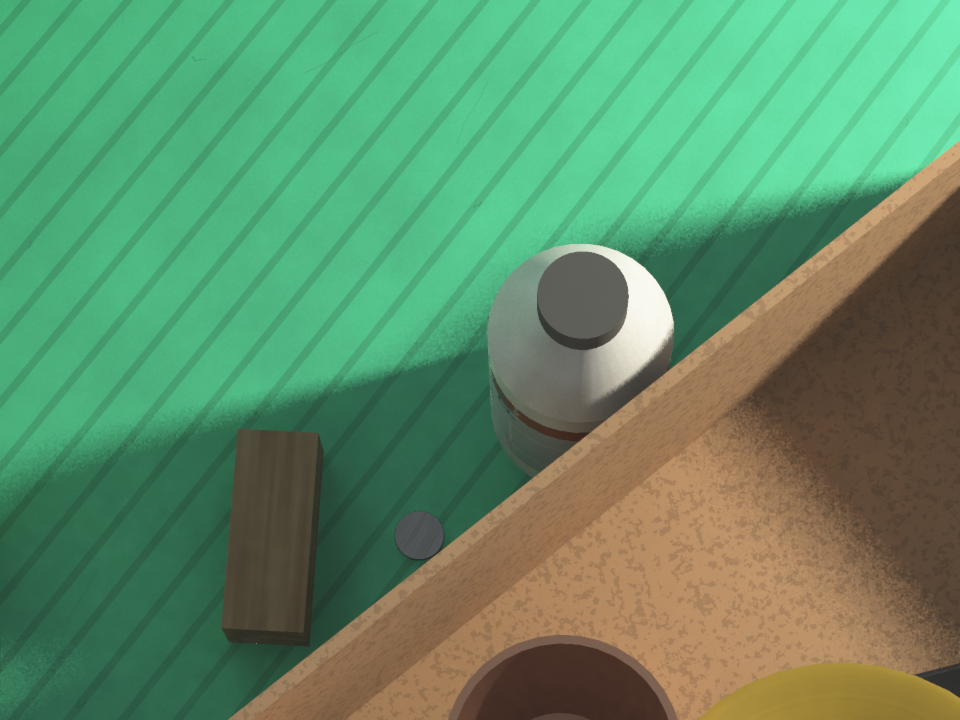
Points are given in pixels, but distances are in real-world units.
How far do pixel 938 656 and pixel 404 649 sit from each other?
19.6 cm

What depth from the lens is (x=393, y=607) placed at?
0.918 meters

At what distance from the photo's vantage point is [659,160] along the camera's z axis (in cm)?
108.7

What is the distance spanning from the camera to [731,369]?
0.986m

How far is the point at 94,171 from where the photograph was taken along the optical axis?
1089mm

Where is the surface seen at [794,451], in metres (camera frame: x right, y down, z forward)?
(0.117, 0.034, 1.051)

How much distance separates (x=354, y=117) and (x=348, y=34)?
0.035 meters

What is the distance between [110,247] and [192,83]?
0.073 m

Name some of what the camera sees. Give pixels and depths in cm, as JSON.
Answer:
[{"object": "coin", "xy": [419, 535], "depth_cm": 104.5}]

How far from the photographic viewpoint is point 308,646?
1.036 m

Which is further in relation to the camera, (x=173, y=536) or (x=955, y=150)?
(x=173, y=536)

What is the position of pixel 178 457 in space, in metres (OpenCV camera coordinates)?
(-0.113, 0.036, 1.057)

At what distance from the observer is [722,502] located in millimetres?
1046

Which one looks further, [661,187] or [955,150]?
[661,187]

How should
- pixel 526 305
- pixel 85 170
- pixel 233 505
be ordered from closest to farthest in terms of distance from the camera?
1. pixel 526 305
2. pixel 233 505
3. pixel 85 170

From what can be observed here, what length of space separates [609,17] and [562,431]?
20.7 cm

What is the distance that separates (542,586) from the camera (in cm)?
103.8

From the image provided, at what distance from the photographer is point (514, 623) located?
1035 millimetres
